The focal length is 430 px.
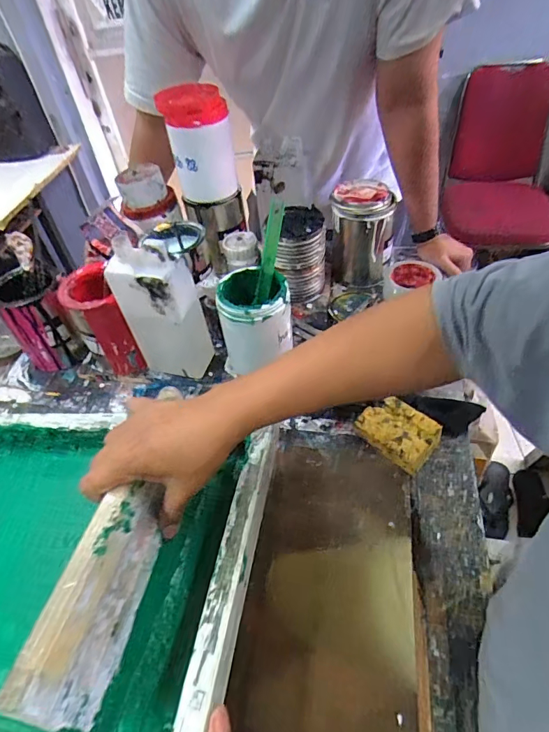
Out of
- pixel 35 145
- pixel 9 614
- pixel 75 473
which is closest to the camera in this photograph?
pixel 9 614

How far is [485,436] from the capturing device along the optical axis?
65.8 centimetres

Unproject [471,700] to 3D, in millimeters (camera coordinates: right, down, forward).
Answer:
(176, 299, 381)

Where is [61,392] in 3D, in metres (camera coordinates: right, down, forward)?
(-0.348, 0.043, 0.695)

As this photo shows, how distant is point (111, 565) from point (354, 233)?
63.0 cm

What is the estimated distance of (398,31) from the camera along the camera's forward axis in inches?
23.46

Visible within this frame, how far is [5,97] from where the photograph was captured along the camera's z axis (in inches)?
59.45

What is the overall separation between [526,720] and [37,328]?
0.729m

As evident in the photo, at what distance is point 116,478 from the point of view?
349 mm

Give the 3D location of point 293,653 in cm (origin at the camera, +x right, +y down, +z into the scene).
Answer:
(2.7, 40.7, 60.2)

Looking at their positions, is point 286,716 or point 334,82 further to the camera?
point 334,82

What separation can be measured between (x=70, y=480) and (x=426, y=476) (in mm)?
453

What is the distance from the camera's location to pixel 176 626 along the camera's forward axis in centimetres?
40.2

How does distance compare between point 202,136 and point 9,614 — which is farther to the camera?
point 202,136

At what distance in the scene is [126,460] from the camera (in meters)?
0.348

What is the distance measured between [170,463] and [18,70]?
1.928 meters

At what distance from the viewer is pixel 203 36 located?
0.662 metres

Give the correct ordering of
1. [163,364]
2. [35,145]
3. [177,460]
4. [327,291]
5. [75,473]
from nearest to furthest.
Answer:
1. [177,460]
2. [75,473]
3. [163,364]
4. [327,291]
5. [35,145]

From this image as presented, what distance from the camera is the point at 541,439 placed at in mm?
331

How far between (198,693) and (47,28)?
2137 millimetres

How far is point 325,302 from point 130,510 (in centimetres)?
51.2

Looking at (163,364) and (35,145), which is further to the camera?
(35,145)

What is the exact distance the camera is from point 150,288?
1.767 ft
